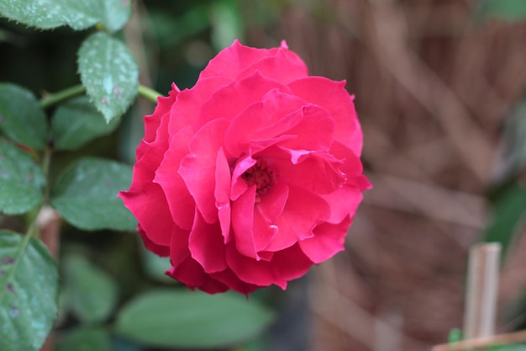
Checking: how far is the rose bloom from my camera right now?
0.287m

Looking at this photo, is the point at <149, 223> or the point at <79, 126> farther from where the picture was taken?
the point at <79, 126>

does the point at <106, 207> exceed 0.44m in distance from the camera
Write 1 for yes and 0 for no.
0

In the actual world, the point at <106, 207> is how far from the rose bloom at <248, 172>?
0.058m

Tell me how far into the scene the point at <117, 7> sits, measured from the camera.
0.299m

Could you tell me how far apart the point at <149, 223> and the point at <79, 126> really are?
0.072m

